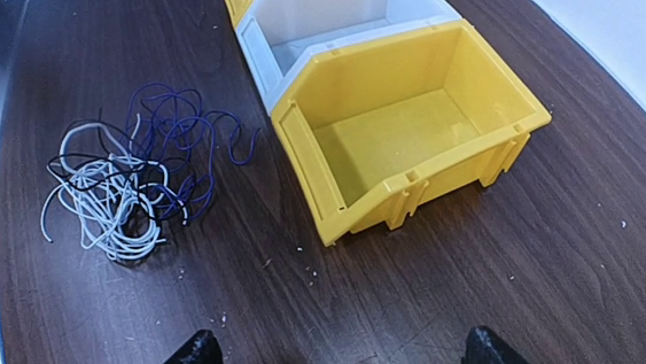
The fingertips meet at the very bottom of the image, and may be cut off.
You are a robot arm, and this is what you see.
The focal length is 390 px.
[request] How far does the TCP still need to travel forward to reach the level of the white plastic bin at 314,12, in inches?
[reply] around 13.6 in
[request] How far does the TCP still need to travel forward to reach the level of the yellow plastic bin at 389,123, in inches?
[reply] around 10.2 in
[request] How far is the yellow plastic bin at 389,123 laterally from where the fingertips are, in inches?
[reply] right 1.7 in
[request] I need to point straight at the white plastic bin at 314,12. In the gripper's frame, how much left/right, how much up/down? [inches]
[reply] left 1.0 in, up 2.3 in
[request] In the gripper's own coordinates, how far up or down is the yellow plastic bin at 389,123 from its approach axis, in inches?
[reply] down 1.3 in
